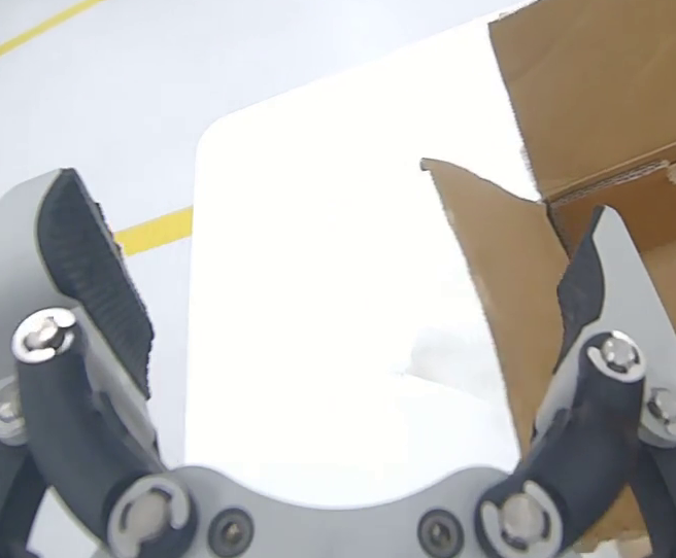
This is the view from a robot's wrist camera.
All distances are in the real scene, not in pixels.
How far are the spot at pixel (195, 219) and the spot at pixel (25, 54) from each other? No need to be exact. Spell it out.
Answer: Two hundred thirty-two centimetres.
I'm wondering how far the spot at pixel (398, 392) is from the spot at pixel (471, 185). No need to be exact. Spell it out.
Answer: Twenty-seven centimetres.
does the spot at pixel (390, 77) exceed 79 centimetres in distance from the camera
Answer: Nope.
ok so the spot at pixel (125, 76) and the spot at pixel (195, 219), which one is further away from the camera in this shot
Answer: The spot at pixel (125, 76).
am i right that the spot at pixel (471, 185) is further from camera than the spot at pixel (398, 392)
Answer: Nope.
distance from camera to the spot at pixel (234, 245)? No need to be exact. Spell it out.
Answer: Fifty-eight centimetres.
the depth at the spot at pixel (25, 54)? No need to be exact. Spell it out.
Answer: Two hundred twenty-two centimetres.
I need the actual distance from the spot at pixel (234, 245) to the spot at pixel (390, 77), not the on-screen one. No need to be exact. Spell it out.
Answer: Twenty-eight centimetres.
